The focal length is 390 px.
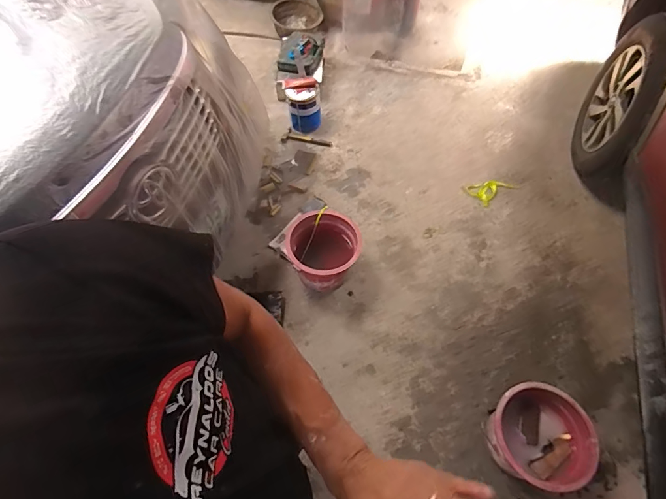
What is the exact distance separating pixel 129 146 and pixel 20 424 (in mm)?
865

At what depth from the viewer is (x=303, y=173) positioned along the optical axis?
181.4cm

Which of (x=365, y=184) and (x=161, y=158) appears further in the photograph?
(x=365, y=184)

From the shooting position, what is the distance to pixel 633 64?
1.54m

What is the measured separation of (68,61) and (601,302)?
1.85 m

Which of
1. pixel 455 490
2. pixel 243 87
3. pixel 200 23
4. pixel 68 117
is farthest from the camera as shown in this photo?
pixel 243 87

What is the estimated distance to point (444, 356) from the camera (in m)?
1.42

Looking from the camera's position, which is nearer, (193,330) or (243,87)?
(193,330)

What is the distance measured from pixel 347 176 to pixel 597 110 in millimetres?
1142

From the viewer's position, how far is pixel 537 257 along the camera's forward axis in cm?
160.6

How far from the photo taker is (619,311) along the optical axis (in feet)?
4.83

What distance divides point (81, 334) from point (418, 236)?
5.075ft

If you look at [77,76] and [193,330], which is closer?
[193,330]

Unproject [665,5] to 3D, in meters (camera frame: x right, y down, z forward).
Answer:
(1.223, -0.898, 1.437)

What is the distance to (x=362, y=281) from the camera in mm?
1550

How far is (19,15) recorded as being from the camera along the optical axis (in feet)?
2.96

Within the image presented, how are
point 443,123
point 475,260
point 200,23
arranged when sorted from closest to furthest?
1. point 200,23
2. point 475,260
3. point 443,123

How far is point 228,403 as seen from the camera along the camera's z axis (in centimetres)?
28.0

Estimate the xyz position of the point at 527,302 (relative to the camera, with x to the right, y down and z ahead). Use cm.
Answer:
(74.9, 20.3, 150.3)

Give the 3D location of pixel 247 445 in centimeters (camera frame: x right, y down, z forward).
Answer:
(-6.5, 15.0, 30.0)

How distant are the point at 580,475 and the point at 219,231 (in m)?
1.25

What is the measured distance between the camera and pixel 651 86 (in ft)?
4.63

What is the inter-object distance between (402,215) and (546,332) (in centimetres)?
72.0
